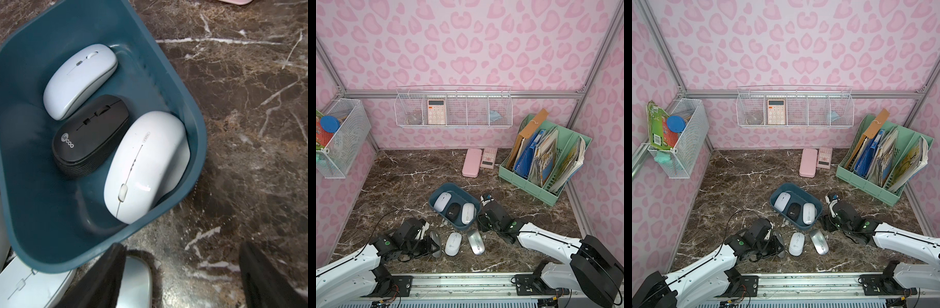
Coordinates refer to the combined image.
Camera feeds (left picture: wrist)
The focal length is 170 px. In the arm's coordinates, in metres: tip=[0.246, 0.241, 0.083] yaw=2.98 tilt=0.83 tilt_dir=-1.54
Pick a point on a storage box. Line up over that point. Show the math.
Storage box: at (20, 159)
Going straight down, the gripper lands at: (195, 240)
Offset right in the image ≈ -0.156 m
Offset up in the image ≈ 0.065 m
Image right, in the arm's axes = (cos(yaw), sin(yaw)) = (cos(2.98), sin(2.98)) = (-0.987, 0.161)
Image up, in the arm's axes = (-sin(yaw), cos(yaw)) = (-0.161, -0.987)
Move = offset right · image right + offset up · image up = -0.156 · (-0.987, 0.161) + 0.065 · (-0.161, -0.987) = (0.144, -0.089) m
Target = tip + move = (0.246, 0.241) + (0.144, -0.089) = (0.390, 0.152) m
Distance to move = √(0.144² + (-0.089)²) = 0.169 m
Lined up before the move (within 0.02 m)? 0.169 ≥ 0.02, so no
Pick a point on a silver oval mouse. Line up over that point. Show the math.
Silver oval mouse: at (137, 280)
Going straight down, the gripper lands at: (195, 240)
Offset right in the image ≈ -0.048 m
Offset up in the image ≈ -0.029 m
Image right, in the arm's axes = (cos(yaw), sin(yaw)) = (cos(2.98), sin(2.98)) = (-0.987, 0.161)
Image up, in the arm's axes = (-sin(yaw), cos(yaw)) = (-0.161, -0.987)
Move = offset right · image right + offset up · image up = -0.048 · (-0.987, 0.161) + (-0.029) · (-0.161, -0.987) = (0.052, 0.021) m
Target = tip + move = (0.246, 0.241) + (0.052, 0.021) = (0.298, 0.262) m
Distance to move = √(0.052² + 0.021²) = 0.056 m
Lined up before the move (within 0.02 m)? 0.056 ≥ 0.02, so no
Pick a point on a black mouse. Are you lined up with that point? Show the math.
Black mouse: at (92, 136)
Going straight down, the gripper lands at: (195, 240)
Offset right in the image ≈ -0.100 m
Offset up in the image ≈ 0.092 m
Image right, in the arm's axes = (cos(yaw), sin(yaw)) = (cos(2.98), sin(2.98)) = (-0.987, 0.161)
Image up, in the arm's axes = (-sin(yaw), cos(yaw)) = (-0.161, -0.987)
Move = offset right · image right + offset up · image up = -0.100 · (-0.987, 0.161) + 0.092 · (-0.161, -0.987) = (0.084, -0.107) m
Target = tip + move = (0.246, 0.241) + (0.084, -0.107) = (0.330, 0.134) m
Distance to move = √(0.084² + (-0.107)²) = 0.136 m
Lined up (within 0.02 m)? 0.136 ≥ 0.02, so no
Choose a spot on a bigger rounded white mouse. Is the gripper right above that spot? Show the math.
Bigger rounded white mouse: at (145, 165)
Going straight down, the gripper lands at: (195, 240)
Offset right in the image ≈ -0.039 m
Offset up in the image ≈ 0.059 m
Image right, in the arm's axes = (cos(yaw), sin(yaw)) = (cos(2.98), sin(2.98)) = (-0.987, 0.161)
Image up, in the arm's axes = (-sin(yaw), cos(yaw)) = (-0.161, -0.987)
Move = offset right · image right + offset up · image up = -0.039 · (-0.987, 0.161) + 0.059 · (-0.161, -0.987) = (0.029, -0.065) m
Target = tip + move = (0.246, 0.241) + (0.029, -0.065) = (0.275, 0.176) m
Distance to move = √(0.029² + (-0.065)²) = 0.071 m
Lined up (within 0.02 m)? 0.071 ≥ 0.02, so no
